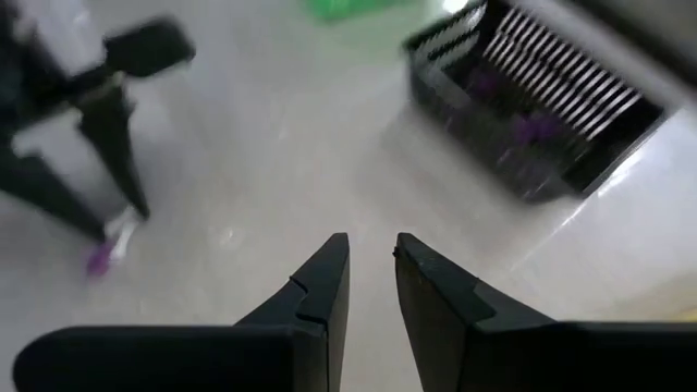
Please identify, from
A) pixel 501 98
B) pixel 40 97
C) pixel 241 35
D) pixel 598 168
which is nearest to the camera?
pixel 40 97

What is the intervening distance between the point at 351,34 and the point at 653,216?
283mm

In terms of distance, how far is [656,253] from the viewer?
0.24 metres

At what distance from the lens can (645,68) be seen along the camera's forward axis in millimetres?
319

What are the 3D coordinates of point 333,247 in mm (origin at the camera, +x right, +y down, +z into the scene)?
(-3, 15, 94)

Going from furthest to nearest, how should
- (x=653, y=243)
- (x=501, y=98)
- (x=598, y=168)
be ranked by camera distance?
(x=501, y=98) → (x=653, y=243) → (x=598, y=168)

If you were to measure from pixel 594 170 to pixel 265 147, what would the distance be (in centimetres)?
22.5

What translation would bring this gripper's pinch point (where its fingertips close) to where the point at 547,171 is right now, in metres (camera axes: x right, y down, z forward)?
(0.107, -0.031, 0.098)

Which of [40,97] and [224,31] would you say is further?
[224,31]

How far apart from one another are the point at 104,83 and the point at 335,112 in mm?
156

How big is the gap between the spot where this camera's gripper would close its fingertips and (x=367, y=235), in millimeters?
133

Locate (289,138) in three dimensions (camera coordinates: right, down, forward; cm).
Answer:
(-4.5, -4.1, 27.3)

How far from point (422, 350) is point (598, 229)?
0.23 meters

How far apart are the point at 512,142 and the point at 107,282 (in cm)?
26.7

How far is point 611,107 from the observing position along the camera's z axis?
25.4cm

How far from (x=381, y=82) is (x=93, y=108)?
0.21 meters

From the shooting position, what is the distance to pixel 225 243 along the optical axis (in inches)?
9.28

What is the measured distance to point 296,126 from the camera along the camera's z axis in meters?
0.28

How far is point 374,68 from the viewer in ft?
1.01

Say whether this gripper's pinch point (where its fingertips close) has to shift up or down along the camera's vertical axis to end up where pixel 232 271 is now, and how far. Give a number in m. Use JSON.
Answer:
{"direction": "down", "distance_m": 0.033}

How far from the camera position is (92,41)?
0.31 meters

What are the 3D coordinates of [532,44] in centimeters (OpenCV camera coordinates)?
(14.5, -11.6, 27.4)

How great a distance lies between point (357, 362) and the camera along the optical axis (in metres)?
0.21

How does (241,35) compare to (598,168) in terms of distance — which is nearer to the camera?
(598,168)

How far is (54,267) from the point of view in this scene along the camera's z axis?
22.4 cm

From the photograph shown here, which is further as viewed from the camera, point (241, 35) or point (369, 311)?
point (241, 35)

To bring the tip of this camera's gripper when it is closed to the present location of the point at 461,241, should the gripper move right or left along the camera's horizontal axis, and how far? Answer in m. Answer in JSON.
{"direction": "right", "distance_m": 0.068}
